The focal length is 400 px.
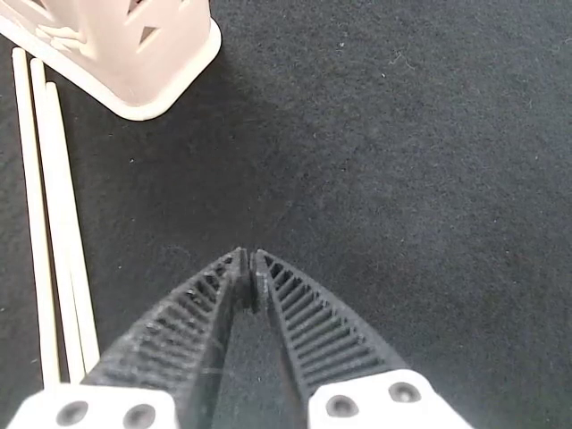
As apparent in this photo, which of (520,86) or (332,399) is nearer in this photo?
(332,399)

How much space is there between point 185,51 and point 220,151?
0.161 feet

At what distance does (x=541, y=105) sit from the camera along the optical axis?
0.696 ft

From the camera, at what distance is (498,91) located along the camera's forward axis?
0.213 m

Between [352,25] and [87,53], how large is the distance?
13.6 centimetres

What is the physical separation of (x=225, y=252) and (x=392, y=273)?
0.077 m

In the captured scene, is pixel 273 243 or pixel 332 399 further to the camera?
pixel 273 243

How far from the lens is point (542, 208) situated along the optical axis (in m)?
0.197

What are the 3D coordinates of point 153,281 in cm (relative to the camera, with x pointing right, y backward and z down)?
(-5.7, -18.1, 3.2)

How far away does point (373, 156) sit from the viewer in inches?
7.89

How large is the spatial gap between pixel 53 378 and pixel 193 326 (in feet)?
0.345

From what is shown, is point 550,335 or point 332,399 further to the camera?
point 550,335

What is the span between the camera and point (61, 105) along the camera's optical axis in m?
0.203

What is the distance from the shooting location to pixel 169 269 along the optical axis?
0.182 meters

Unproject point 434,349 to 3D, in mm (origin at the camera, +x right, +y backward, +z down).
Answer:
(67, -177, 61)

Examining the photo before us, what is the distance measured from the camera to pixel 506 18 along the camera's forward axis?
226mm

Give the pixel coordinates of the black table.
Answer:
(402, 134)

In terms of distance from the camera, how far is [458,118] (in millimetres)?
208
